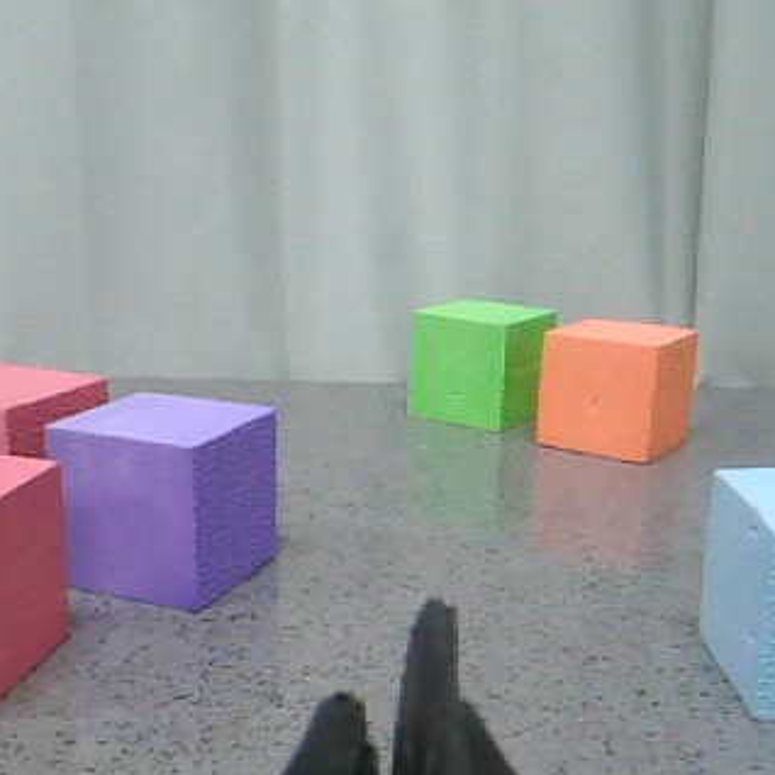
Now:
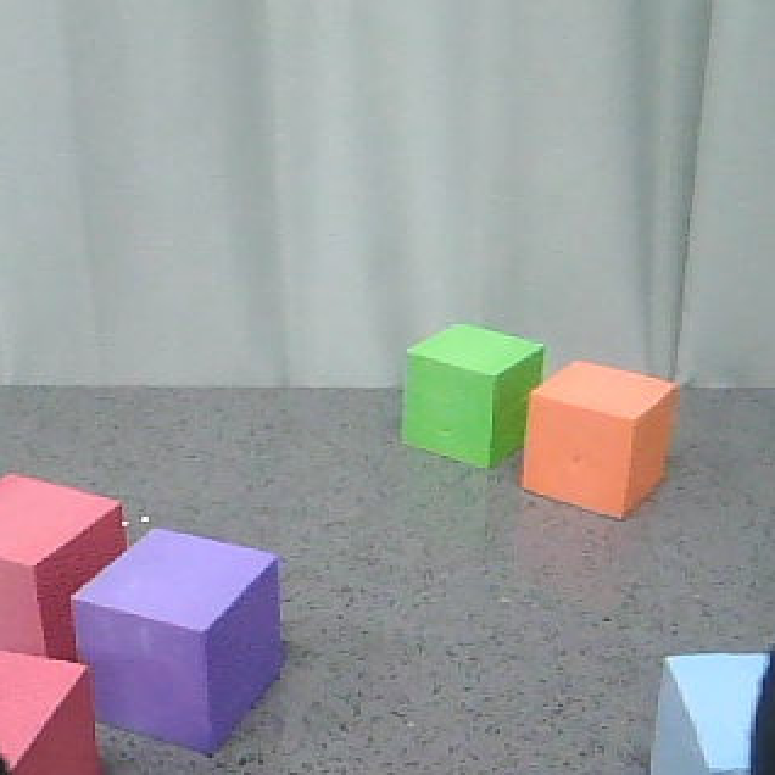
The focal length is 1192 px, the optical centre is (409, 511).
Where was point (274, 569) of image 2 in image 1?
[273, 422]
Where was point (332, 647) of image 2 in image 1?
[334, 541]
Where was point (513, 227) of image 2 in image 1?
[521, 213]
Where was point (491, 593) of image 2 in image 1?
[508, 509]
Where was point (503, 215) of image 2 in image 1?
[511, 200]
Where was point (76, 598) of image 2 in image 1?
[51, 428]
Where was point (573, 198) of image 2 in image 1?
[582, 183]
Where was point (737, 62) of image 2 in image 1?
[743, 39]
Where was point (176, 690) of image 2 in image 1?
[160, 530]
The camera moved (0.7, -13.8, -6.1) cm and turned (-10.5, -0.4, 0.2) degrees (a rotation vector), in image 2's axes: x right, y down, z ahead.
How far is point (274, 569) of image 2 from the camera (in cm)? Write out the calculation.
Same point in image 1: (273, 422)
Lens distortion: small
With the camera's turn undone = (273, 422) rotated by (10.5, 0.4, -0.2) degrees = (277, 197)
Disparity in y = 197 - 569 = -372 px
Pixels from centre = 197 - 511 = -314 px
Depth = (focal length · move down - pixels from centre · move ahead) / disparity = (1192 · (-13.8) - (-314) · (-6.1)) / (-372) = (-16449.6 - 1915.4) / (-372) = -18365 / (-372) = 49.4 cm
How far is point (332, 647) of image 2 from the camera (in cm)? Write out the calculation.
Same point in image 1: (334, 541)
Lens distortion: small
With the camera's turn undone = (334, 541) rotated by (10.5, 0.4, -0.2) degrees = (341, 321)
Disparity in y = 321 - 647 = -326 px
Pixels from centre = 321 - 511 = -190 px
Depth = (focal length · move down - pixels from centre · move ahead) / disparity = (1192 · (-13.8) - (-190) · (-6.1)) / (-326) = (-16449.6 - 1159) / (-326) = -17608.6 / (-326) = 54.0 cm
